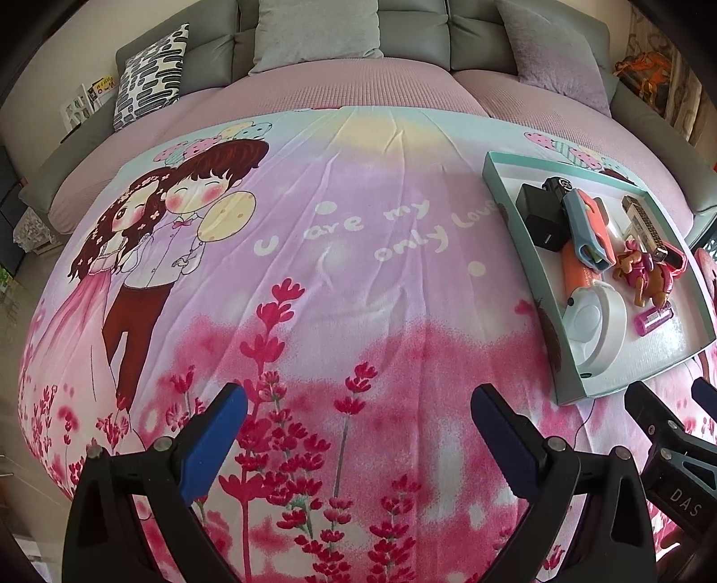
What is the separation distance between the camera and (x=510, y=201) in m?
0.183

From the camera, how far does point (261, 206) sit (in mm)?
235

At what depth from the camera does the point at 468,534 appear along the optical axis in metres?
0.103

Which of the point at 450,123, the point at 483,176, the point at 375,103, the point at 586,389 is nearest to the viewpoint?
the point at 586,389

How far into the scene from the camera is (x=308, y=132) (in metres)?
0.296

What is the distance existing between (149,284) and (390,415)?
232 millimetres

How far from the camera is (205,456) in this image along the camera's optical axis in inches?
2.71

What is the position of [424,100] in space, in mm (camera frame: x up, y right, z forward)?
(370, 119, 376)

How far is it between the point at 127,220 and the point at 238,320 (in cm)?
25.6

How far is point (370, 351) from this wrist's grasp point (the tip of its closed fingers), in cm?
3.6

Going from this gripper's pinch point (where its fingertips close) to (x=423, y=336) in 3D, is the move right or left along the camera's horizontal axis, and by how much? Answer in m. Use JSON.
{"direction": "right", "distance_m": 0.041}

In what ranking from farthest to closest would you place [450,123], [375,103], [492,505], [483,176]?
1. [375,103]
2. [450,123]
3. [483,176]
4. [492,505]

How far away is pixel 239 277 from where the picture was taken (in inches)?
7.74

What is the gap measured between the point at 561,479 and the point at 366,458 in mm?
104

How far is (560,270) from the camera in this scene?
18.0 centimetres

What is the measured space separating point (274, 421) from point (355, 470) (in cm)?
5.4

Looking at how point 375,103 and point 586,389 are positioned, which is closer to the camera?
point 586,389

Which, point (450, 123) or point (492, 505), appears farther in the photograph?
point (450, 123)

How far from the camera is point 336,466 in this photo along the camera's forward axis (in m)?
0.130

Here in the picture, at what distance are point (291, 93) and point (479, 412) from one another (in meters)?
0.598

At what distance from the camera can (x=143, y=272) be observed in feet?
0.686

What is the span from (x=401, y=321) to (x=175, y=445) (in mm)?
142

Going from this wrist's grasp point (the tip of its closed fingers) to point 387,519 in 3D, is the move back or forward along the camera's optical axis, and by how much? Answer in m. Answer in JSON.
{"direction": "back", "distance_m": 0.018}

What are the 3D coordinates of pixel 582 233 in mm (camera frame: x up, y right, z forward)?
(54, 160, 141)

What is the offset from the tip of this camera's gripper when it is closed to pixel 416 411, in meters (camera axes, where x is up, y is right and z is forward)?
(-0.022, 0.033, 0.013)

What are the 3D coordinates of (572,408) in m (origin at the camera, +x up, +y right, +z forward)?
(-0.066, 0.143, 0.132)

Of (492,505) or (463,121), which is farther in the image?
(463,121)
